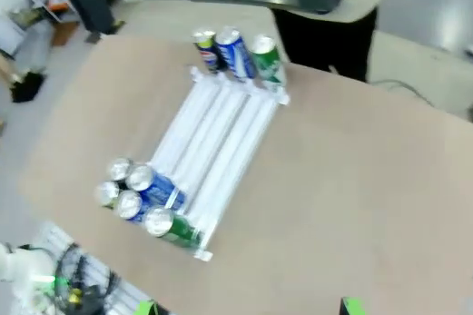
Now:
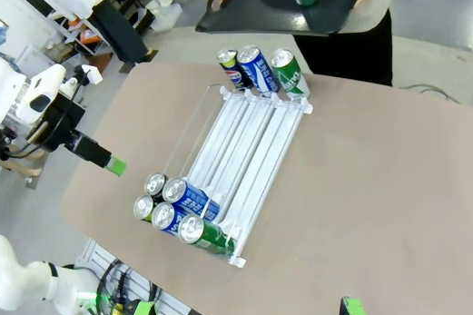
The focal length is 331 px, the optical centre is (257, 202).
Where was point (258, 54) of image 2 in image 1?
[238, 37]
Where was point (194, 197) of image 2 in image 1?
[160, 185]
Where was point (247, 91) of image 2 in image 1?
[220, 74]
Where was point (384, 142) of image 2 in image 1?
[361, 142]
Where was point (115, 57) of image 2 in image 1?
[82, 26]
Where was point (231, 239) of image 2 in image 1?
[199, 232]
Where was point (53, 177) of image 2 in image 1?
[11, 149]
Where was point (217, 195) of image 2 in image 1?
[184, 184]
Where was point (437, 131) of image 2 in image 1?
[416, 135]
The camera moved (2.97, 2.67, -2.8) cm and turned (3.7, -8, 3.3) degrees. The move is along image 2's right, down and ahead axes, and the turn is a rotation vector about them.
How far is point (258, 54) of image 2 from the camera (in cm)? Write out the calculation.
Same point in image 1: (238, 37)
Lens distortion: too large to triangulate
Depth: about 65.8 cm
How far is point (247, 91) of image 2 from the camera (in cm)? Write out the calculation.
Same point in image 1: (220, 74)
Lens distortion: too large to triangulate
Depth: about 76.7 cm
